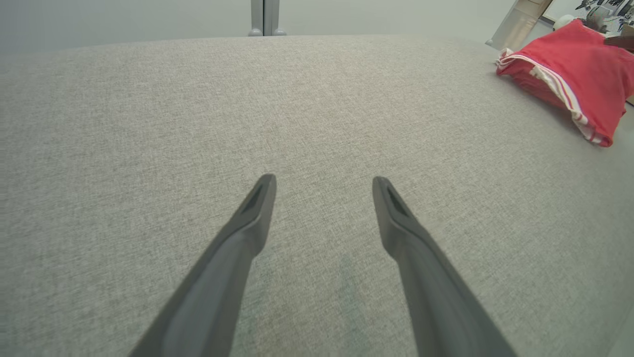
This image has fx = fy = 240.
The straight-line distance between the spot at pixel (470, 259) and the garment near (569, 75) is 37.3 centimeters.
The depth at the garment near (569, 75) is 33.1 centimeters.
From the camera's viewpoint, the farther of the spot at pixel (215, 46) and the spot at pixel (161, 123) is the spot at pixel (215, 46).
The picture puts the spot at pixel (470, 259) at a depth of 16.2 centimeters.
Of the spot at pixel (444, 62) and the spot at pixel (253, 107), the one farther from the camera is the spot at pixel (444, 62).
